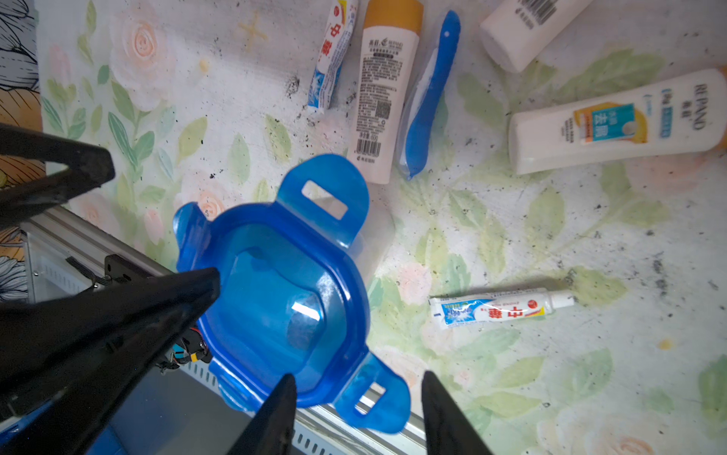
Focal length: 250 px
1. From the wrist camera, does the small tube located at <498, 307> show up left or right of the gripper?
Looks like right.
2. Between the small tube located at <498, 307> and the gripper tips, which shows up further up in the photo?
The small tube located at <498, 307> is further up in the photo.
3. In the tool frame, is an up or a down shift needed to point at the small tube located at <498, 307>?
It's down in the gripper's frame.
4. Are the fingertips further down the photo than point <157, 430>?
No.
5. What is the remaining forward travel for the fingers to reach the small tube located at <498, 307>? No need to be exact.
Approximately 0.10 m.
